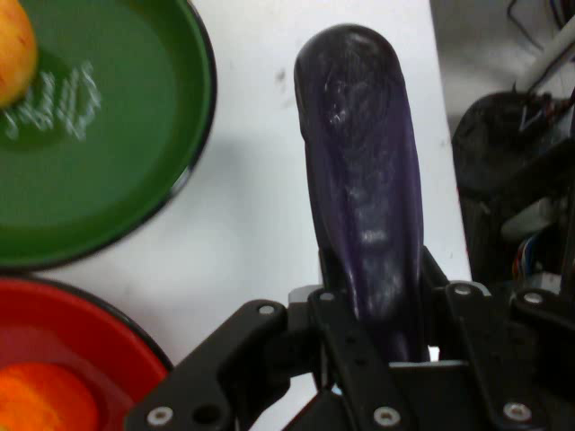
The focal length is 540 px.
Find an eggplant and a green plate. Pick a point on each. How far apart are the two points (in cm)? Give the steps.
Eggplant: at (364, 180), depth ≈ 17.6 cm
Green plate: at (118, 145), depth ≈ 34.6 cm
Difference in the image plane ≈ 13.7 cm
Depth difference = 34.6 - 17.6 = 17.0 cm
Straight-line distance = √(difference in the image plane² + depth difference²) = √(13.7² + 17.0²) = 21.8 cm
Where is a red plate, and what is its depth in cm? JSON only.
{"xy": [63, 324], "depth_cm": 29.2}
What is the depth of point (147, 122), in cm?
34.8
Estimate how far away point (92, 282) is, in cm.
33.2
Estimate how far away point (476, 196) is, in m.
0.78
